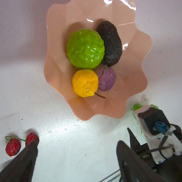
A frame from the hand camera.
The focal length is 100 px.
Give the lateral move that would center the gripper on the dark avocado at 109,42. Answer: 7.3 cm right
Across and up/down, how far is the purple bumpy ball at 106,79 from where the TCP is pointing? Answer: 6.7 cm right / 1.0 cm up
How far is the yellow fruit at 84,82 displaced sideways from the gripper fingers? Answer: 1.8 cm right
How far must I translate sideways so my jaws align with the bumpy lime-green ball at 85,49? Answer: 1.9 cm right
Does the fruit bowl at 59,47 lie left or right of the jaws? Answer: left
